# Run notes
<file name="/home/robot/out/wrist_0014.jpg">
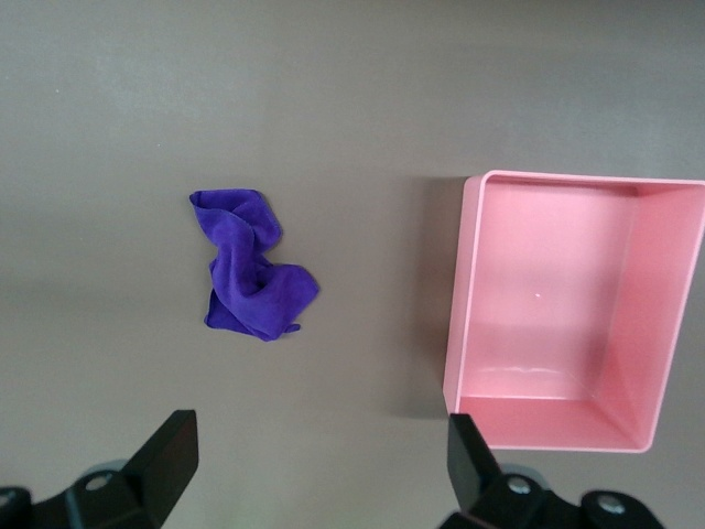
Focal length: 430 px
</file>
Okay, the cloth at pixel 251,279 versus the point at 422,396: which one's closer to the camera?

The cloth at pixel 251,279

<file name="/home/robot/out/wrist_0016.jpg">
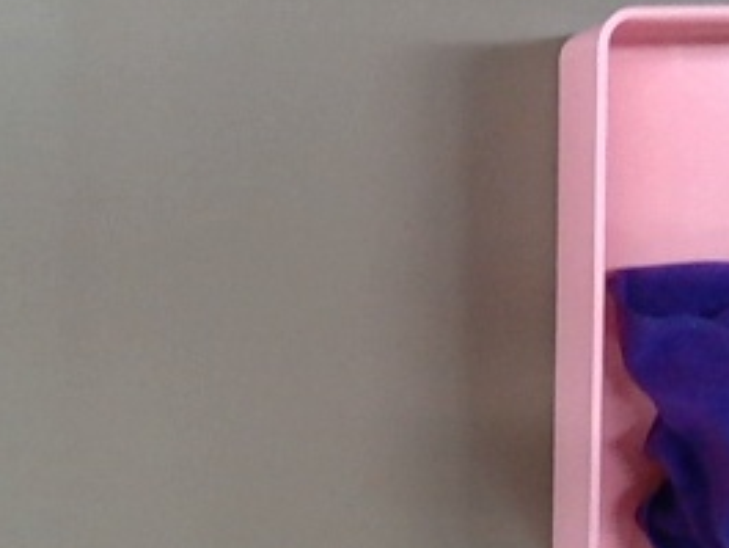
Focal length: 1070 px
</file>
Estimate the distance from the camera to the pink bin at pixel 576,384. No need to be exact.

53 cm

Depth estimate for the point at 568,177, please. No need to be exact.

54 cm

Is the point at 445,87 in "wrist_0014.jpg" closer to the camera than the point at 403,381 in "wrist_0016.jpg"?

Yes

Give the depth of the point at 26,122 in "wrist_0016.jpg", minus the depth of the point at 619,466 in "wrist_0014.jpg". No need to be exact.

-9 cm

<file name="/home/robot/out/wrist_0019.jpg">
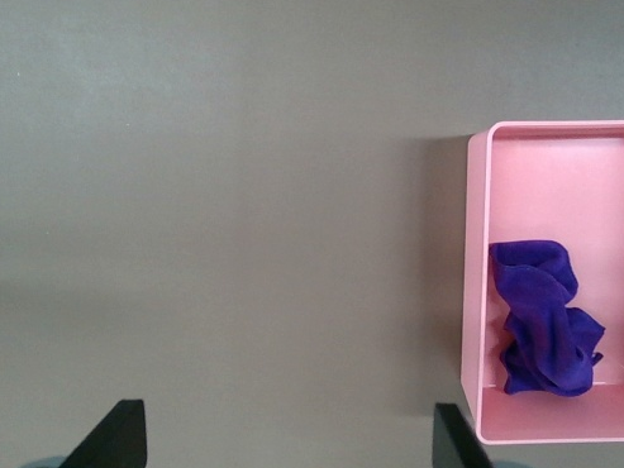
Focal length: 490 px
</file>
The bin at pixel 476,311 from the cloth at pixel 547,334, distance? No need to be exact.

8 cm

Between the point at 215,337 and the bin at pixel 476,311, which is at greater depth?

The point at 215,337

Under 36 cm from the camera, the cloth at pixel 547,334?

No

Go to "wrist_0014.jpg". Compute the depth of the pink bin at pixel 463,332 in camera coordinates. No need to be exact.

48 cm

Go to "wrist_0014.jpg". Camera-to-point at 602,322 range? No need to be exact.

57 cm

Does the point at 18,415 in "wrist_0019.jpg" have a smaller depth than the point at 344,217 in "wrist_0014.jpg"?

No

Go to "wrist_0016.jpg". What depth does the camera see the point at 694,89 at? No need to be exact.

56 cm

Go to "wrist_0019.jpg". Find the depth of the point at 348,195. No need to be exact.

55 cm

